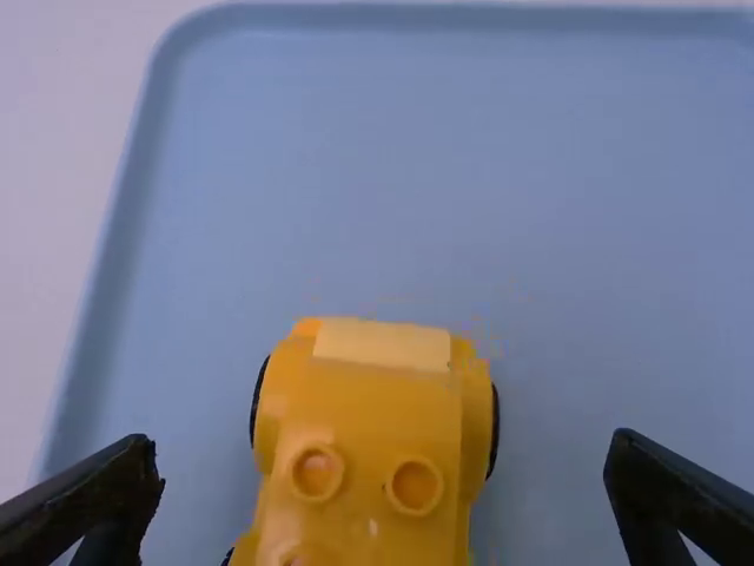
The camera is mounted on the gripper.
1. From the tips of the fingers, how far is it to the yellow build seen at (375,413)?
1.7 cm
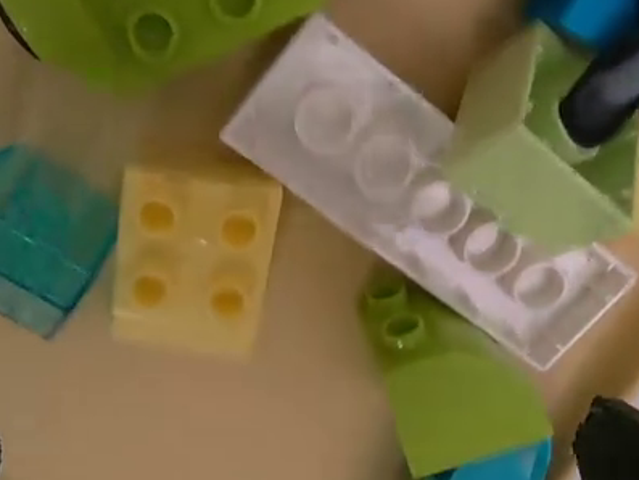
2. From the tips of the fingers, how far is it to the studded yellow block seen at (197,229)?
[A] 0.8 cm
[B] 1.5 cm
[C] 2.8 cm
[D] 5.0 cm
[D] 5.0 cm
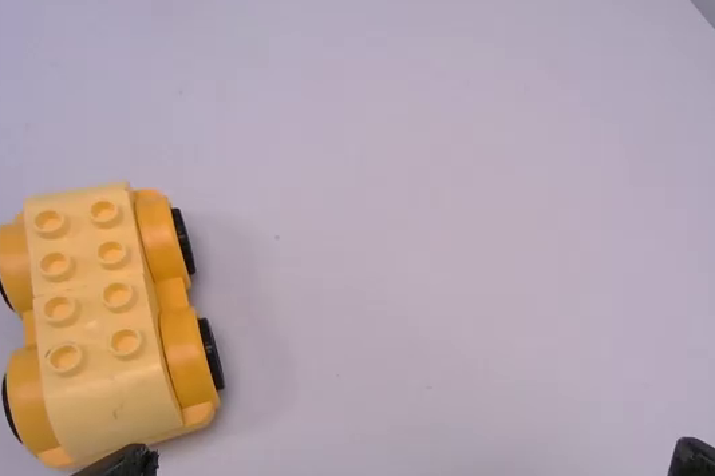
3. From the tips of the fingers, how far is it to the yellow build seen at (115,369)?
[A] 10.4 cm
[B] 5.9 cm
[A] 10.4 cm
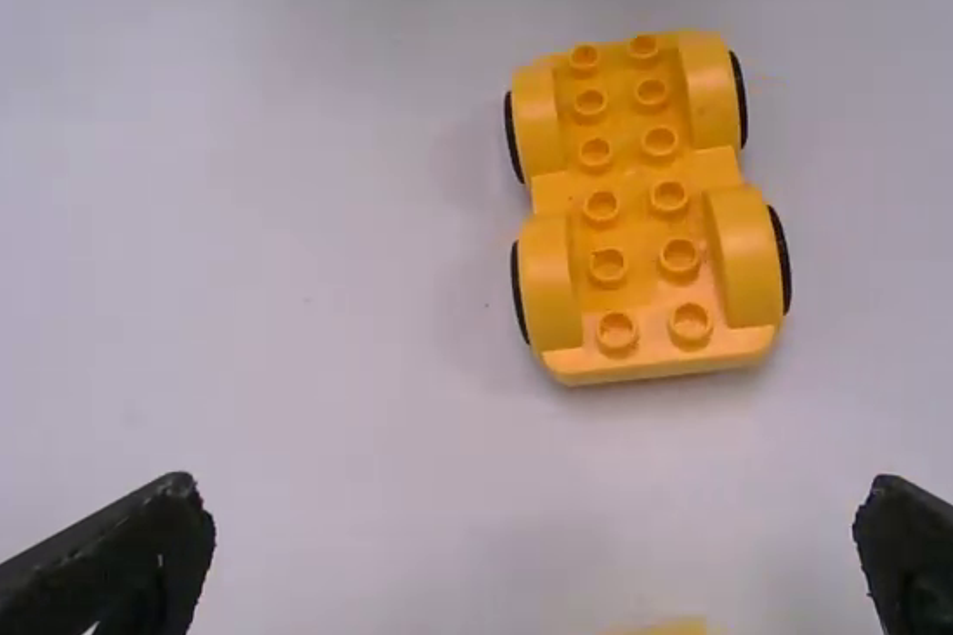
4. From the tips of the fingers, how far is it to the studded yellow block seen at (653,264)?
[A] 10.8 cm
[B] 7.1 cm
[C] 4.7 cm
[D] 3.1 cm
[B] 7.1 cm
